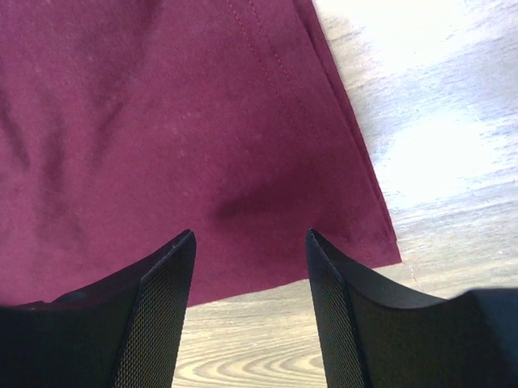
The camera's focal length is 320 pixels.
Would the hand remain short of the maroon t-shirt seen at (162,121) following a 1.8 cm forward move along its axis? Format: JSON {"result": true}
The maroon t-shirt seen at (162,121) is to the right of the end effector, true? Format: JSON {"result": false}
